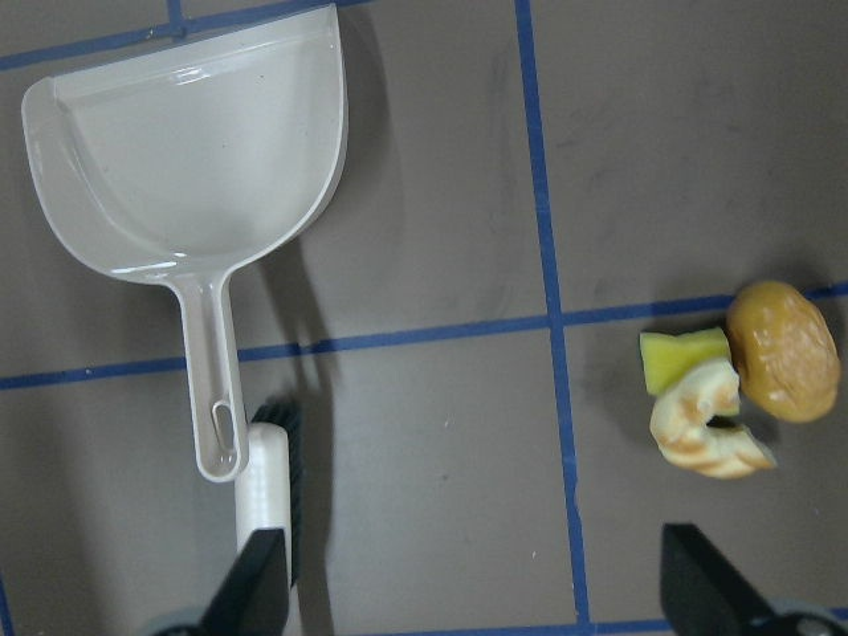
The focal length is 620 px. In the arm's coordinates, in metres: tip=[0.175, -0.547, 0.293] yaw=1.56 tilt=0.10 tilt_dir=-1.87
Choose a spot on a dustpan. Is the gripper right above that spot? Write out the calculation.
Dustpan: at (183, 159)
Spot straight below the gripper: (484, 368)
Error right in the image ~ -0.215 m
Error up in the image ~ 0.156 m
Image right, in the arm's axes = (cos(yaw), sin(yaw)) = (cos(1.56), sin(1.56)) = (0.011, 1.000)
Image up, in the arm's axes = (-sin(yaw), cos(yaw)) = (-1.000, 0.011)
Move = error right * image right + error up * image up = -0.215 * (0.011, 1.000) + 0.156 * (-1.000, 0.011) = (-0.158, -0.213) m
Goal = tip + move = (0.175, -0.547) + (-0.158, -0.213) = (0.017, -0.760) m
Length of the move = sqrt((-0.158)**2 + (-0.213)**2) = 0.265 m
Lined up (within 0.02 m)? 0.265 >= 0.02, so no
